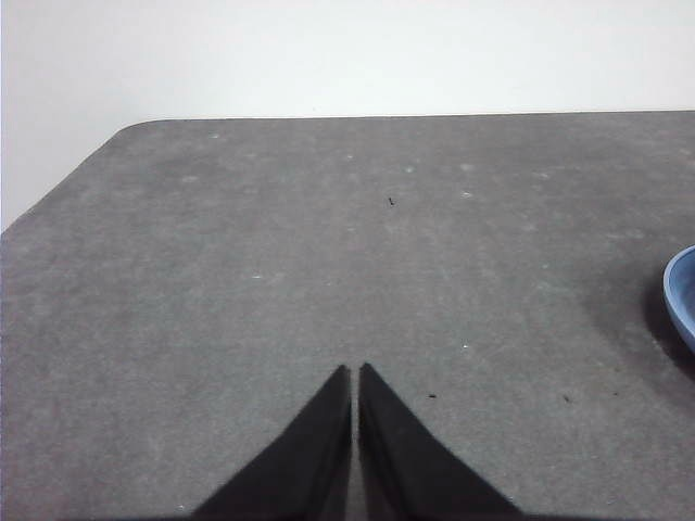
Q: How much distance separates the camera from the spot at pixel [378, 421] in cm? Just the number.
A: 9.1
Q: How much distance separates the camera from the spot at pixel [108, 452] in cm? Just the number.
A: 24.2
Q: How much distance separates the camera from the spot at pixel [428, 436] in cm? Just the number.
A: 8.7
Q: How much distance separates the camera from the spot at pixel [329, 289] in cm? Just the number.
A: 35.4
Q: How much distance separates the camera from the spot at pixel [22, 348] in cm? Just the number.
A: 30.3
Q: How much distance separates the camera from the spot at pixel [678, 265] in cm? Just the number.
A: 33.3
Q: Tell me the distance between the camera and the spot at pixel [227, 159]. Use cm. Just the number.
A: 56.9
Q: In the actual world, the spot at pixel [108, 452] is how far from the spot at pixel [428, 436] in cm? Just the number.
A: 21.4
